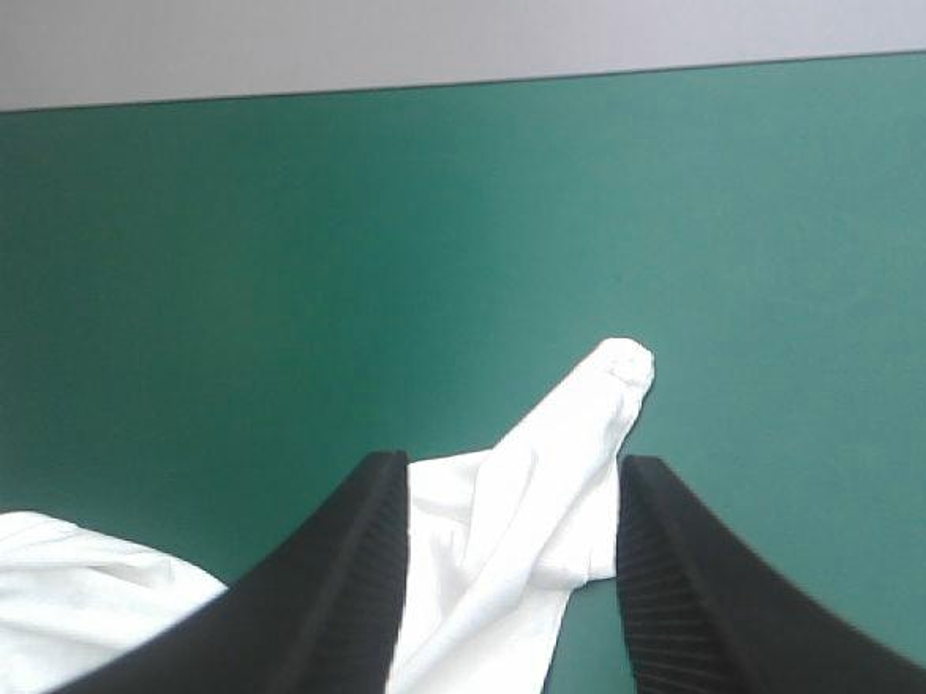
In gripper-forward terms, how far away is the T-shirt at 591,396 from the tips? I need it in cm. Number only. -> 26.4
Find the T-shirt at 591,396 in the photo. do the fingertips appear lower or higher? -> lower
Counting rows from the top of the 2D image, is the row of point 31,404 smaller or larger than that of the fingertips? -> smaller
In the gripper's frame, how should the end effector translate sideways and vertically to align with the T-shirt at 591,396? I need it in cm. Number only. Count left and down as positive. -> [-4.4, 11.7]
